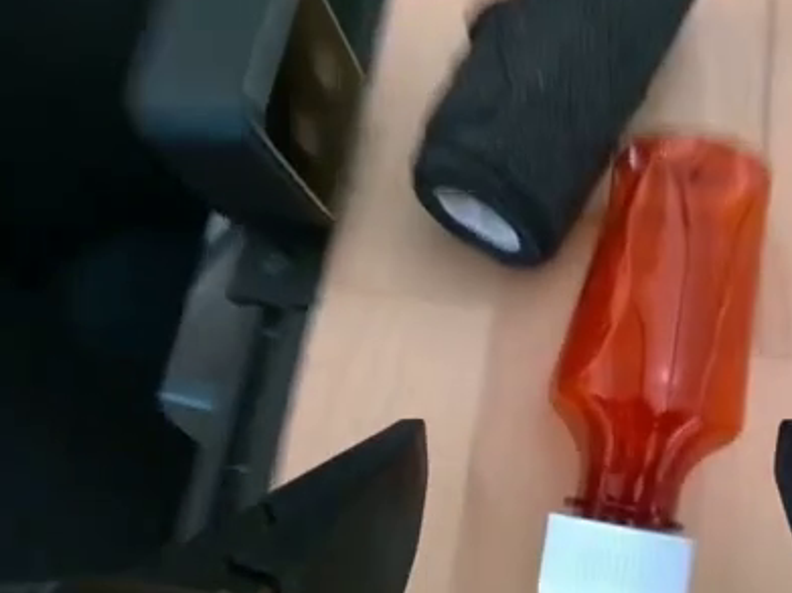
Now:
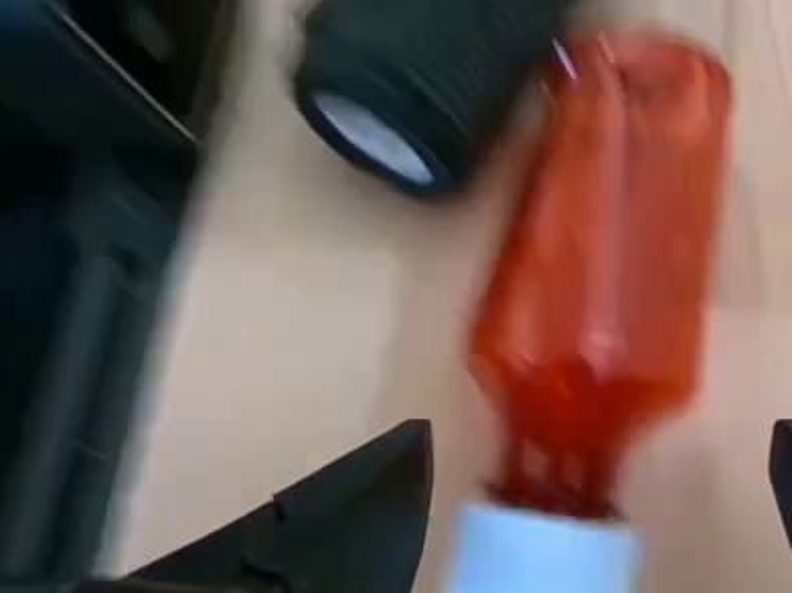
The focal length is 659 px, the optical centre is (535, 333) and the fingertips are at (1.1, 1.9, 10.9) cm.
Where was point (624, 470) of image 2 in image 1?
[679, 488]
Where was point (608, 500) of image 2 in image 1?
[666, 513]
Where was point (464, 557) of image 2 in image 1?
[553, 556]
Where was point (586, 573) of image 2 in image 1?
[649, 570]
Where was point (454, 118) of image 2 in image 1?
[544, 202]
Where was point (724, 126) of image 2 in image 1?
[763, 208]
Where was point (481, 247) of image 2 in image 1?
[562, 305]
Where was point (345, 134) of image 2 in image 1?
[453, 215]
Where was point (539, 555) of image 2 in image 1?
[611, 555]
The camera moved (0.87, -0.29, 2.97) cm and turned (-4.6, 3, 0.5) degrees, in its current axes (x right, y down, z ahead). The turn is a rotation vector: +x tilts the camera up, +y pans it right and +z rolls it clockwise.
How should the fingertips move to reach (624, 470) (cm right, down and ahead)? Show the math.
Match in image 1: (679, 488)
Lens distortion: small
Corrected for the turn = (679, 488) rotated by (4.6, -3, -0.5) degrees = (642, 431)
Disparity in y = 431 - 470 = -39 px
Pixels from centre = 431 - 333 = 98 px
Depth = (focal length * move down - pixels from centre * move ahead) / disparity = (659 * (-0.29) - 98 * 2.97) / (-39) = (-191.11 - 291.06) / (-39) = -482.17 / (-39) = 12.4 cm
Right of the camera = (x - centre x) * depth / focal length = (624 - 535) * 12.4 / 659 = 1.7 cm
Down from the camera = (y - centre y) * depth / focal length = (470 - 333) * 12.4 / 659 = 2.6 cm
Offset = (right, down, depth) - fingertips = (1.7, 2.6, 12.4) - (1.1, 1.9, 10.9) = (0.6, 0.7, 1.5) cm
Is that point where the fingertips would close? maybe
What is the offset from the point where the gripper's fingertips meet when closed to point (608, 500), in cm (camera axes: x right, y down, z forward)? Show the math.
Match in image 1: (666, 513)
Lens distortion: small
Corrected for the turn = (666, 513) rotated by (4.6, -3, -0.5) degrees = (630, 455)
Disparity in y = 455 - 500 = -45 px
Pixels from centre = 455 - 333 = 122 px
Depth = (focal length * move down - pixels from centre * move ahead) / disparity = (659 * (-0.29) - 122 * 2.97) / (-45) = (-191.11 - 362.34) / (-45) = -553.45 / (-45) = 12.3 cm
Right of the camera = (x - centre x) * depth / focal length = (608 - 535) * 12.3 / 659 = 1.4 cm
Down from the camera = (y - centre y) * depth / focal length = (500 - 333) * 12.3 / 659 = 3.1 cm
Offset = (right, down, depth) - fingertips = (1.4, 3.1, 12.3) - (1.1, 1.9, 10.9) = (0.3, 1.2, 1.4) cm
Is that point where the fingertips would close? maybe
